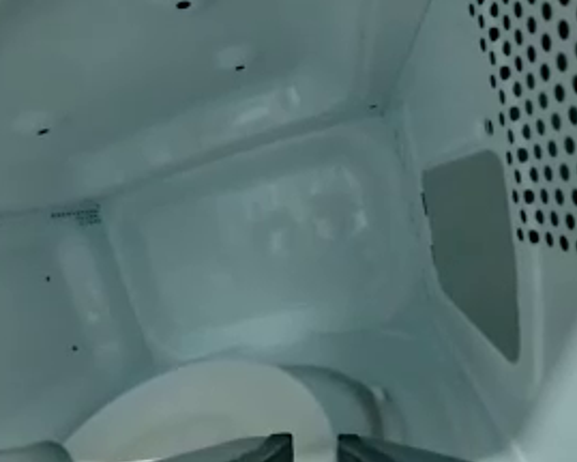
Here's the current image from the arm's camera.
Camera-to-spot at pixel (322,379) range? Answer in mm. Reply in plain English.
Roughly 205mm.
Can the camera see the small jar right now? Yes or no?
No.
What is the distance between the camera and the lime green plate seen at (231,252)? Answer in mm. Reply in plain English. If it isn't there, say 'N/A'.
N/A
Is there a plate in view? Yes or no?
Yes.
